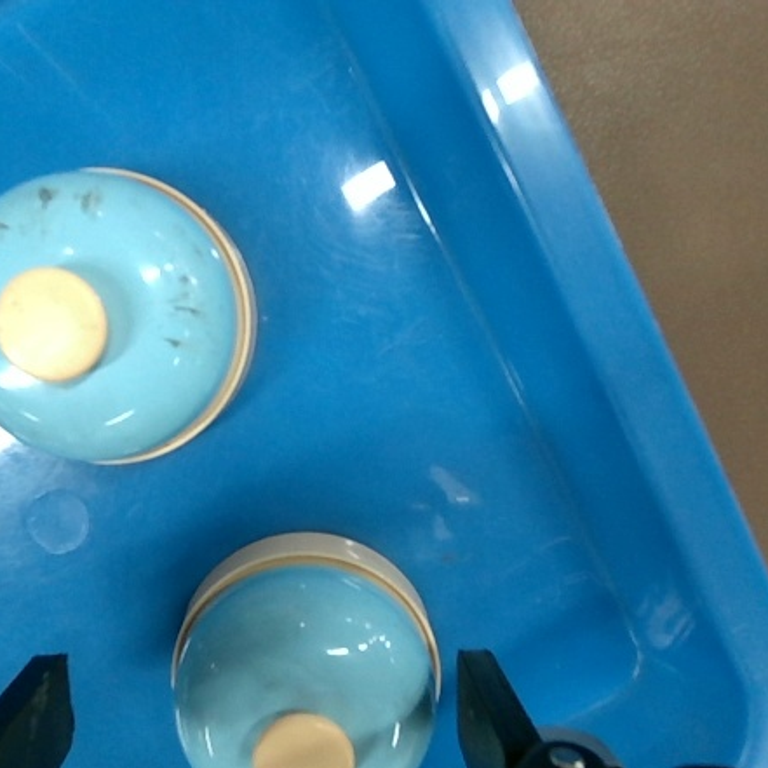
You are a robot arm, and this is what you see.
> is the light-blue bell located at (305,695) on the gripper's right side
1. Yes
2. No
1
